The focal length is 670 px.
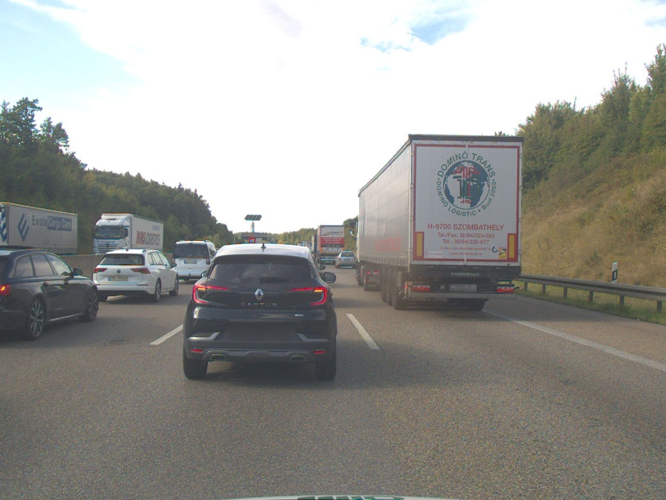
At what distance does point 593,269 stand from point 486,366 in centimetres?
2138

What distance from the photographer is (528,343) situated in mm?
11559

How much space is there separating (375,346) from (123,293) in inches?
383

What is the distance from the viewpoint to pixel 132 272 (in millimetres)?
18057

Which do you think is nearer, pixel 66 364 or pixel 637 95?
pixel 66 364

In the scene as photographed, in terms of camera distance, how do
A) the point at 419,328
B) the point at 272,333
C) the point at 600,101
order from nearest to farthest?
the point at 272,333, the point at 419,328, the point at 600,101

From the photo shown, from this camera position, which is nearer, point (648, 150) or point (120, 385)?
point (120, 385)

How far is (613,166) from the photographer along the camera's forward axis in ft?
149

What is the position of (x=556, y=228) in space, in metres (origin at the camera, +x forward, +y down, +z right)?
(41.66, -1.28, 13.74)

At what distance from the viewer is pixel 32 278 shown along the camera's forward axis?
34.8 feet

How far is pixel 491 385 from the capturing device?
783 cm

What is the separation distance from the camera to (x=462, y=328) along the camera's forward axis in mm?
13621

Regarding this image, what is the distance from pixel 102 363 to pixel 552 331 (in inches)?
341

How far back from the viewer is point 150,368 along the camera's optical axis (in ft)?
28.2

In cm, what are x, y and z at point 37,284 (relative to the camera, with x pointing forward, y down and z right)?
(1103, 54, -490)

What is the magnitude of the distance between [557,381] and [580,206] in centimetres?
3722

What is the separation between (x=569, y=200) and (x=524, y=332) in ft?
113

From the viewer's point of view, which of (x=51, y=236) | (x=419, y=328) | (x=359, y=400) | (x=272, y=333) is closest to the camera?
(x=359, y=400)

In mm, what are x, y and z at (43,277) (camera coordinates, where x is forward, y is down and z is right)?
(10372, 403, -4507)

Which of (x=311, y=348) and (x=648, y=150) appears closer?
(x=311, y=348)

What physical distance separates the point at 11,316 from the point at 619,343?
9.99 meters

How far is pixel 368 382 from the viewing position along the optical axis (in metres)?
7.78

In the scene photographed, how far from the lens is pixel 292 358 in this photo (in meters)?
7.27
